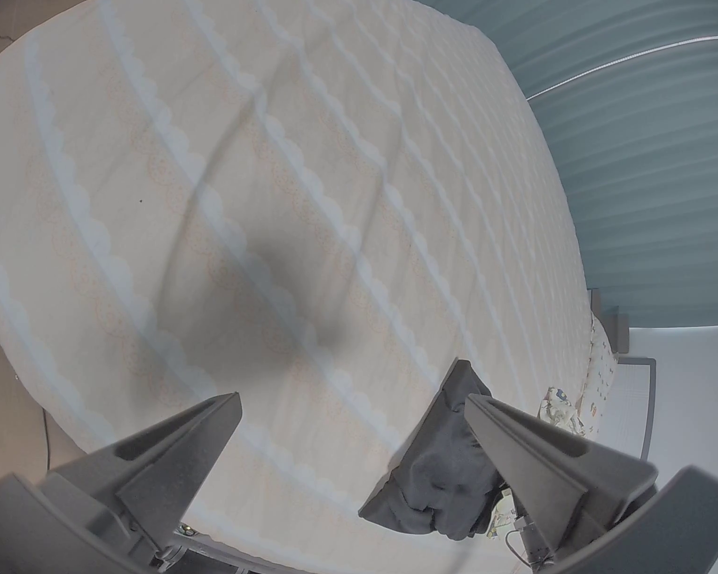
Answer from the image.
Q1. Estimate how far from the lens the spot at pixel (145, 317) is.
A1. around 11.4 centimetres

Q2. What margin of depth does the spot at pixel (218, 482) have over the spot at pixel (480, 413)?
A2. around 4.7 centimetres

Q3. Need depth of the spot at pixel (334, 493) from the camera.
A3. around 17.7 centimetres

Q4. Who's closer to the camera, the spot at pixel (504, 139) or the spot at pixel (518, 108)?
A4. the spot at pixel (504, 139)

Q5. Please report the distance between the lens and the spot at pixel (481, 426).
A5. around 7.9 centimetres

